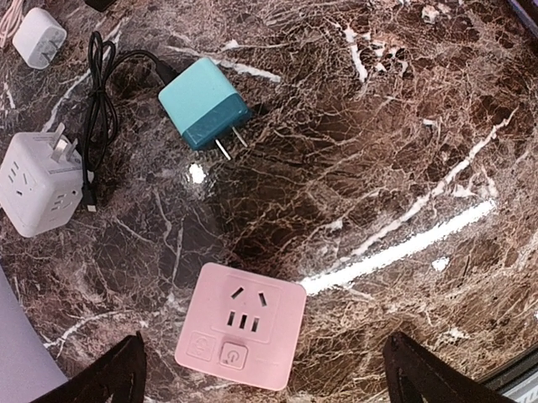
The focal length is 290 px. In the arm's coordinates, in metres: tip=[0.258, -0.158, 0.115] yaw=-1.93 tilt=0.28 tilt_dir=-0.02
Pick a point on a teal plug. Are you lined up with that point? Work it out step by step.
Teal plug: pixel (204, 107)
Going straight down, the gripper lands at: (278, 288)
Error right in the image ≈ -0.041 m
Error up in the image ≈ 0.098 m
Image right, in the arm's axes = (cos(yaw), sin(yaw)) = (cos(-1.93), sin(-1.93)) = (-0.352, -0.936)
Image up, in the arm's axes = (-sin(yaw), cos(yaw)) = (0.936, -0.352)
Move = error right × image right + error up × image up = -0.041 × (-0.352, -0.936) + 0.098 × (0.936, -0.352) = (0.106, 0.004) m
Target = tip + move = (0.258, -0.158) + (0.106, 0.004) = (0.364, -0.154) m
Length of the move = √(0.106² + 0.004²) = 0.106 m
Lined up (within 0.02 m)? 0.106 ≥ 0.02, so no
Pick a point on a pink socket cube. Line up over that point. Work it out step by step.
Pink socket cube: pixel (241, 327)
Going straight down, the gripper lands at: (278, 288)
Error right in the image ≈ -0.018 m
Error up in the image ≈ -0.017 m
Image right, in the arm's axes = (cos(yaw), sin(yaw)) = (cos(-1.93), sin(-1.93)) = (-0.352, -0.936)
Image up, in the arm's axes = (-sin(yaw), cos(yaw)) = (0.936, -0.352)
Move = error right × image right + error up × image up = -0.018 × (-0.352, -0.936) + (-0.017) × (0.936, -0.352) = (-0.010, 0.023) m
Target = tip + move = (0.258, -0.158) + (-0.010, 0.023) = (0.248, -0.135) m
Length of the move = √((-0.010)² + 0.023²) = 0.025 m
Already lined up (within 0.02 m)? 0.025 ≥ 0.02, so no
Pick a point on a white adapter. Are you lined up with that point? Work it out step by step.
White adapter: pixel (42, 165)
Going straight down, the gripper lands at: (278, 288)
Error right in the image ≈ -0.152 m
Error up in the image ≈ 0.072 m
Image right, in the arm's axes = (cos(yaw), sin(yaw)) = (cos(-1.93), sin(-1.93)) = (-0.352, -0.936)
Image up, in the arm's axes = (-sin(yaw), cos(yaw)) = (0.936, -0.352)
Move = error right × image right + error up × image up = -0.152 × (-0.352, -0.936) + 0.072 × (0.936, -0.352) = (0.121, 0.117) m
Target = tip + move = (0.258, -0.158) + (0.121, 0.117) = (0.379, -0.041) m
Length of the move = √(0.121² + 0.117²) = 0.168 m
Lined up (within 0.02 m)? 0.168 ≥ 0.02, so no
